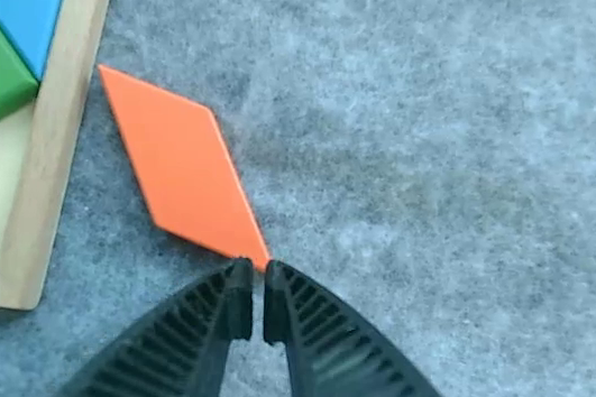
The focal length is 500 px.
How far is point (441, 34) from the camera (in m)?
0.16
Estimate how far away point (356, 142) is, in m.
0.15
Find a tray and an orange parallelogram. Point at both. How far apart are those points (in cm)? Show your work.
Tray: at (56, 131), depth ~ 13.8 cm
Orange parallelogram: at (180, 167), depth ~ 13.5 cm
Difference across the image ~ 3.5 cm
Depth difference = 13.8 - 13.5 = 0.3 cm
Straight-line distance = sqrt(difference across the image**2 + depth difference**2) = sqrt(3.5**2 + 0.3**2) = 3.5 cm
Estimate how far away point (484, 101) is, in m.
0.16
